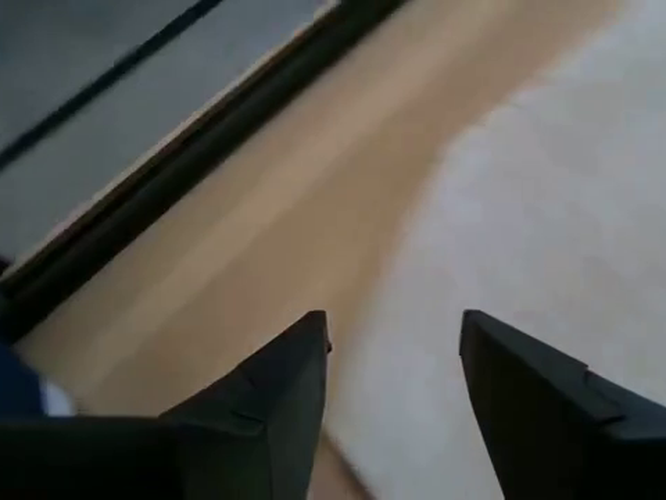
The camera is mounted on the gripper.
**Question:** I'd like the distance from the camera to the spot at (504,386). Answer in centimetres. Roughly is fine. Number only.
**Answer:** 8

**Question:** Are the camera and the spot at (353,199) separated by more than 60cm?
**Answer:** No.

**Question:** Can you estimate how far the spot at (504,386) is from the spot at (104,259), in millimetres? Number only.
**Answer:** 241

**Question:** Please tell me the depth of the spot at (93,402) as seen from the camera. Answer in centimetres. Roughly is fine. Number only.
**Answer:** 23

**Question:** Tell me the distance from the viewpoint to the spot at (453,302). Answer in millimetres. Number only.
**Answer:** 220

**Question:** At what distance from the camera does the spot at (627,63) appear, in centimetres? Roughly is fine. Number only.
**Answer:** 26

